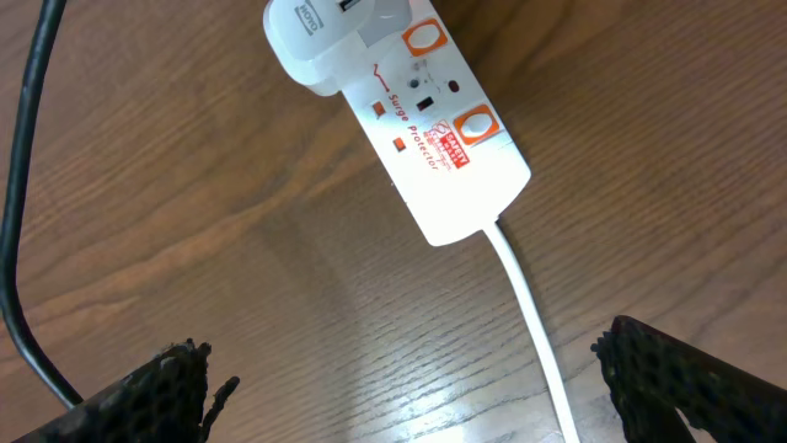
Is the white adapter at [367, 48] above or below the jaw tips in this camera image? Above.
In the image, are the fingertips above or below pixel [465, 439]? Above.
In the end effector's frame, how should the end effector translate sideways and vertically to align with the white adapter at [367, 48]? Left by 0.011 m / up by 0.067 m.
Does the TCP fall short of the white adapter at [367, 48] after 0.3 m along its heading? No.
